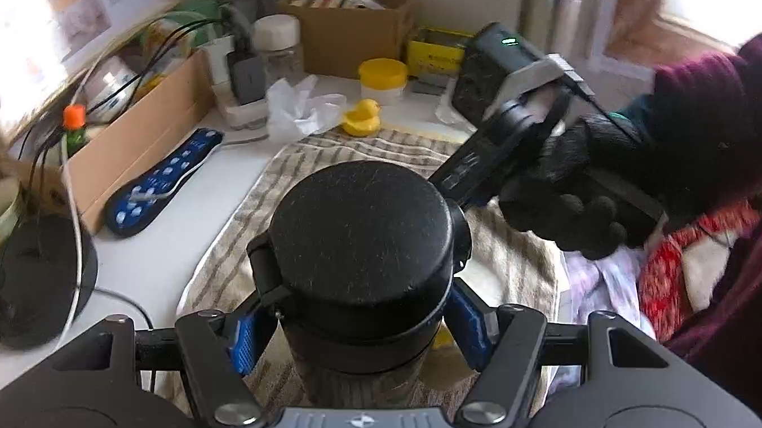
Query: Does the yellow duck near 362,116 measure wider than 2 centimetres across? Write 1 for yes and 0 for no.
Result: 1
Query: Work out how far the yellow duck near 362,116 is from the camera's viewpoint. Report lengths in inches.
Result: 20.1 inches
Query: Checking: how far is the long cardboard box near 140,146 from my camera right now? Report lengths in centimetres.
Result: 44.7 centimetres
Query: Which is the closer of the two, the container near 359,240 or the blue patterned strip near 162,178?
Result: the container
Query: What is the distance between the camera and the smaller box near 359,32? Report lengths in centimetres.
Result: 57.5 centimetres
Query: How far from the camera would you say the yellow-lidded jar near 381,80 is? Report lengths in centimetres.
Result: 56.0 centimetres
